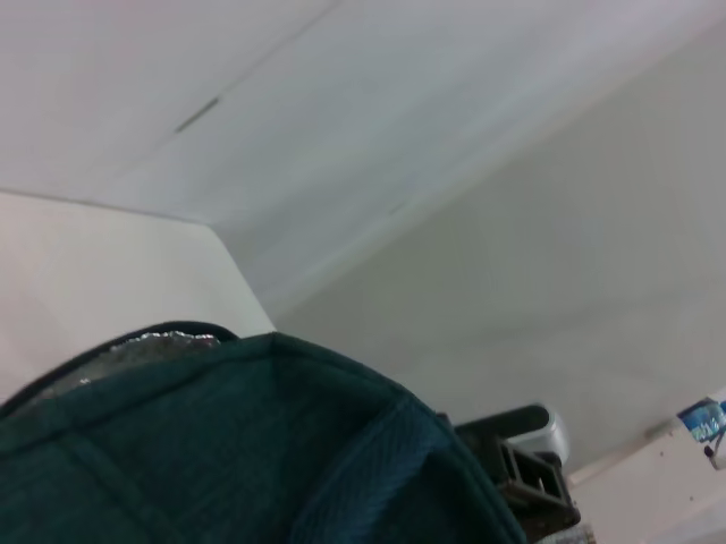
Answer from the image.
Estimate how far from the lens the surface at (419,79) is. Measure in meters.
roughly 0.745 meters
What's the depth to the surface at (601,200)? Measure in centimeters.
roughly 154.4 centimeters
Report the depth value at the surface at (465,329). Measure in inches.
roughly 63.3 inches
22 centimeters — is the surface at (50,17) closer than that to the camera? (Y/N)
N
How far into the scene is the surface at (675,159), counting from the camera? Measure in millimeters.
roughly 1512 millimeters
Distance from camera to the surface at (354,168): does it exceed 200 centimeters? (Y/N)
N
